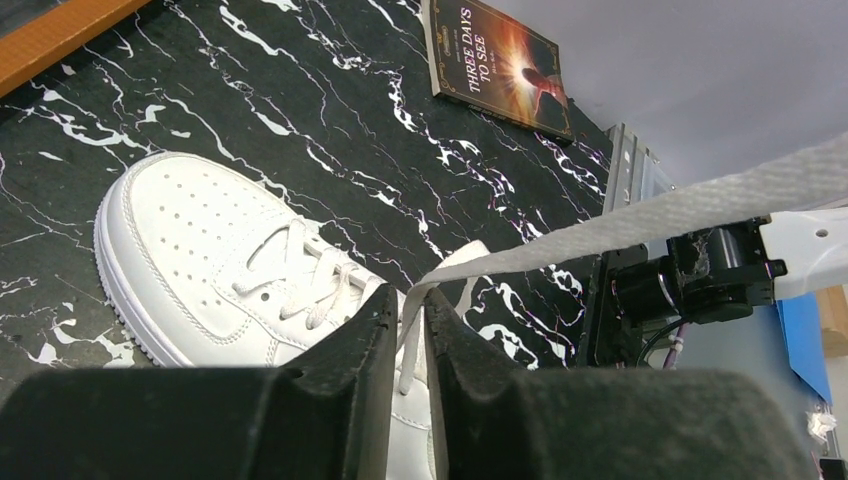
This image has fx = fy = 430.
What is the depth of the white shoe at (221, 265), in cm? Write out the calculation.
Actual size ≈ 10.3 cm
Edges: (149, 356), (276, 198)
Size in pixels = √((276 − 149)² + (356 − 198)²) = 203 px
Depth = focal length × actual size / size in pixels = 430 × 10.3 / 203 = 21.8 cm
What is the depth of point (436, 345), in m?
0.097
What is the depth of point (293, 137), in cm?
32.5
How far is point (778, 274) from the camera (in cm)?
34.1
